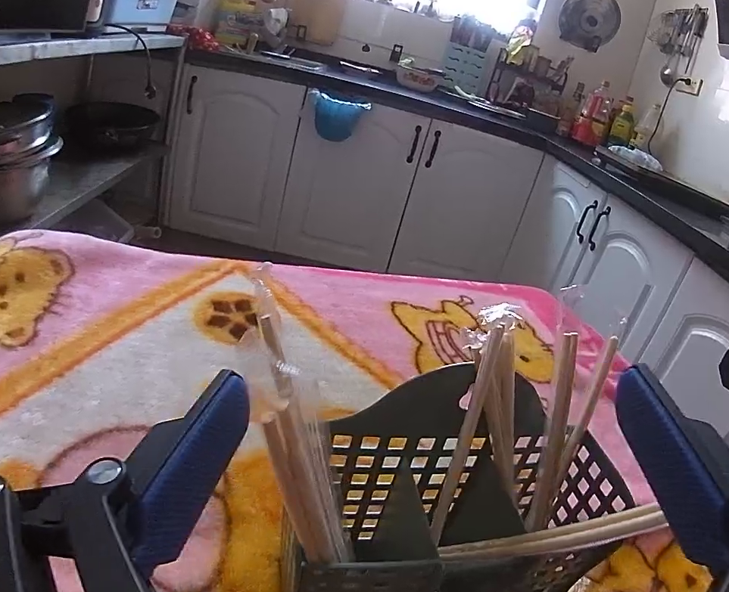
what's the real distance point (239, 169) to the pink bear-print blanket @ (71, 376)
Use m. 1.260
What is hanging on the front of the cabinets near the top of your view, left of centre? It's a blue container that looks like a small bucket or bin.
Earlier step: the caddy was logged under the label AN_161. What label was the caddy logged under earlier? AN_161
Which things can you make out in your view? Wooden sticks, a perforated caddy, a cartoon blanket, white cabinets, pots, bottles, a blue container and my gripper fingers.
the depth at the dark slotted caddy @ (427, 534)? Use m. 0.192
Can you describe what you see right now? I see a kitchen with white cabinets and a dark countertop, and in front of me a dark perforated caddy holding wooden sticks on a pink cartoon-print blanket.
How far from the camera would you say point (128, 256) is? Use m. 0.512
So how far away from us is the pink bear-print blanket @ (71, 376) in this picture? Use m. 0.337
